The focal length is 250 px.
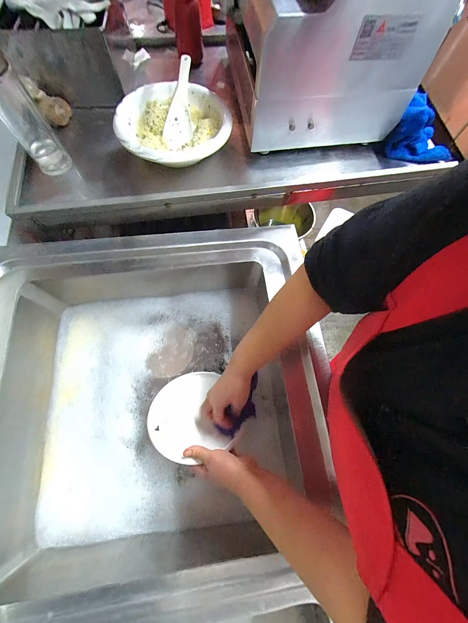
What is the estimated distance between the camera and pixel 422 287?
0.199 metres

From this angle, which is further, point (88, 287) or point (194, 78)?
point (194, 78)

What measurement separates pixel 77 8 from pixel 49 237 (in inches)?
18.11

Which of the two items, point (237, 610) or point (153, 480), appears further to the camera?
point (153, 480)

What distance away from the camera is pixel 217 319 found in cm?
65.2

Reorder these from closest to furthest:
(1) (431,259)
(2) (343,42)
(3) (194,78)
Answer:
(1) (431,259), (2) (343,42), (3) (194,78)

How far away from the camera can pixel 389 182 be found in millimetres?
564

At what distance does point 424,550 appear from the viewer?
0.176 m

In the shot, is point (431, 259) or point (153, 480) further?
point (153, 480)

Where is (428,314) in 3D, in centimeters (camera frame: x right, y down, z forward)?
(15.2, 0.2, 19.4)

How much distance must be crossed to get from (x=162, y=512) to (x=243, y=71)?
3.167ft

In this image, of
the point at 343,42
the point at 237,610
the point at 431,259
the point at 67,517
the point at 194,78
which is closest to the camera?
the point at 431,259

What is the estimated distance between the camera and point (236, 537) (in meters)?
0.447

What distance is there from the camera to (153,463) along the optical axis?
21.07 inches

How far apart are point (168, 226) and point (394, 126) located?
548mm

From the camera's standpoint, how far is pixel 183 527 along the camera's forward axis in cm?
48.9

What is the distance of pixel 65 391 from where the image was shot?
568mm

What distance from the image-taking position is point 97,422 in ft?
1.816

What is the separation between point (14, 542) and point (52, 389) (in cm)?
26.7

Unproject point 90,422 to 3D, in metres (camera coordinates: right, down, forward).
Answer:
(-0.319, 0.245, 0.551)

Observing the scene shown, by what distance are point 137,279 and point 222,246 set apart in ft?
0.669

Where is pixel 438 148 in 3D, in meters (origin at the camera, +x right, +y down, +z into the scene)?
(0.462, -0.370, 0.563)

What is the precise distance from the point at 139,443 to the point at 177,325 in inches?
11.14
